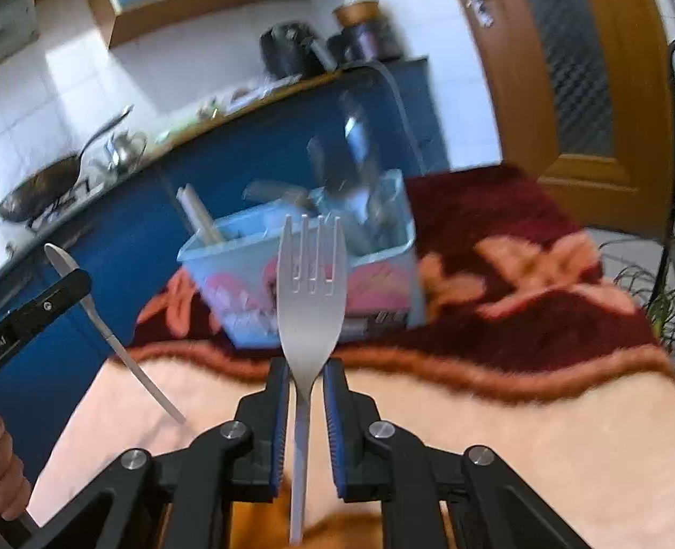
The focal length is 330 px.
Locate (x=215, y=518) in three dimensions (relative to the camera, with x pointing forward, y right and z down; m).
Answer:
(0.047, -0.022, 0.047)

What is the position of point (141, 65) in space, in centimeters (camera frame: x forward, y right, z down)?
(91.2, -73.2, -83.1)

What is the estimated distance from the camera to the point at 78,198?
28.71 inches

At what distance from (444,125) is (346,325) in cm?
147.2

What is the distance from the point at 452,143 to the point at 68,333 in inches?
66.12

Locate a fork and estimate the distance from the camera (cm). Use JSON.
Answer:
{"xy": [310, 287], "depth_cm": 12.7}

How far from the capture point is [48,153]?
0.76m

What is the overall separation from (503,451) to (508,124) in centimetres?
133.6

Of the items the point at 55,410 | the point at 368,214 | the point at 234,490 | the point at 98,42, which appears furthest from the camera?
the point at 98,42

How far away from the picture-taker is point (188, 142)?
69.8 centimetres

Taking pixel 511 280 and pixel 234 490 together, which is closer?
pixel 234 490

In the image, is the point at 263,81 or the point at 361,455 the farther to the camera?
the point at 263,81

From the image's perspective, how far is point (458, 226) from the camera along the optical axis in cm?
35.1

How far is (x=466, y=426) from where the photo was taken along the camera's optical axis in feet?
0.56

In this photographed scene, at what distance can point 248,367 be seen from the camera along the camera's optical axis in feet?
0.89

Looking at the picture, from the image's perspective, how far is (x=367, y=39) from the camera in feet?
3.67

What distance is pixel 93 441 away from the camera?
0.773 ft
